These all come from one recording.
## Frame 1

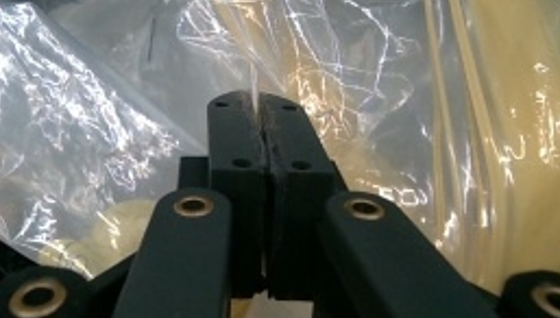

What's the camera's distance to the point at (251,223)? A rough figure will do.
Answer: 3 in
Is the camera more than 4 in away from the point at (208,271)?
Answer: no
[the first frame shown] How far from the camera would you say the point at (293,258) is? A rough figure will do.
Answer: 3 in
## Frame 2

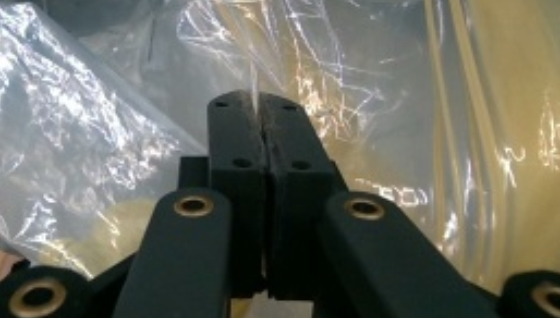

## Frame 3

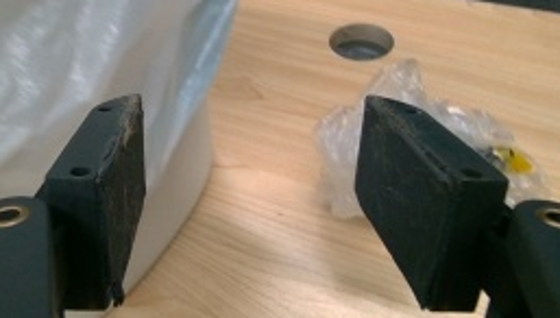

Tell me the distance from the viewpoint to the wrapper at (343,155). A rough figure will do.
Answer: 9 in
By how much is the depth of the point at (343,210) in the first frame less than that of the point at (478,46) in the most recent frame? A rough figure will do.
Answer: 12 in
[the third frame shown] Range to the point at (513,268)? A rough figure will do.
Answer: 3 in
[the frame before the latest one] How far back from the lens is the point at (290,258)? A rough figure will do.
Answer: 3 in
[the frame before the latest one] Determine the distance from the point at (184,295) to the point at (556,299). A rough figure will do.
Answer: 2 in
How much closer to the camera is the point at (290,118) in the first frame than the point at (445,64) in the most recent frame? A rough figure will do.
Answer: 10 in
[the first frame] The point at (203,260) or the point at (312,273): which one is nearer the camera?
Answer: the point at (203,260)
